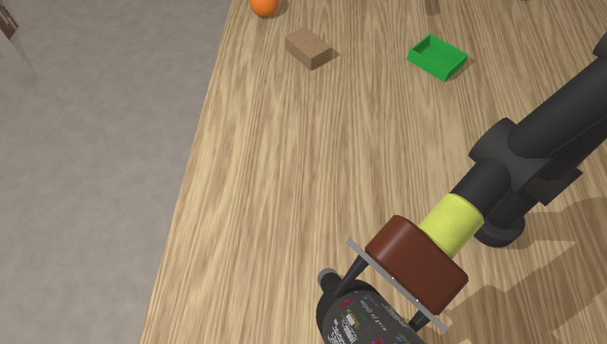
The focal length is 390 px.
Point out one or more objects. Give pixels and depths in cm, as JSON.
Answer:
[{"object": "box", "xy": [308, 48], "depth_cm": 76.6}, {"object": "tray", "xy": [436, 57], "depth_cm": 79.7}]

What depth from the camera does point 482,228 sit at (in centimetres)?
56.5

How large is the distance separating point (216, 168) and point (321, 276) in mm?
259

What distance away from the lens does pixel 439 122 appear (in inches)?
27.99

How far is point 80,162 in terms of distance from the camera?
1627 mm

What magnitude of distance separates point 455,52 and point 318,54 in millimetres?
274

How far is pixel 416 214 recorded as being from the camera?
61.2 centimetres

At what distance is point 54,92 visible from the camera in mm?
1834

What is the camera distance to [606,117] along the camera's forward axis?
337 millimetres

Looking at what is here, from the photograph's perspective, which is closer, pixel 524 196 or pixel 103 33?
pixel 524 196

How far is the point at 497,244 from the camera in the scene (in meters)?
0.569

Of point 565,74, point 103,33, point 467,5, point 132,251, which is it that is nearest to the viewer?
point 565,74

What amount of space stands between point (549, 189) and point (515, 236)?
13.3cm

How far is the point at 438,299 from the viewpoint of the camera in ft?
1.242

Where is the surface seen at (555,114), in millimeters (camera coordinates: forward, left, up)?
(341, -218, 50)

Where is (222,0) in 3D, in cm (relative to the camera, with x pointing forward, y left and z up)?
(221.5, 45.3, 96.4)

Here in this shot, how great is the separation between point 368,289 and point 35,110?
1.917m
